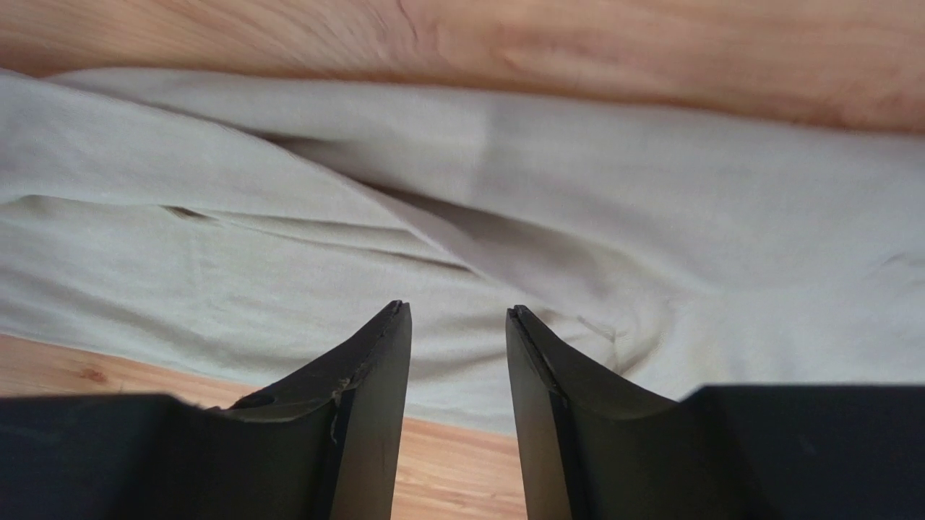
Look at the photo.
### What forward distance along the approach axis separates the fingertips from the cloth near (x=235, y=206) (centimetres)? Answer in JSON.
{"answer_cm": 8.3}

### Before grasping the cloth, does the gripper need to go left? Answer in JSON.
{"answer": true}

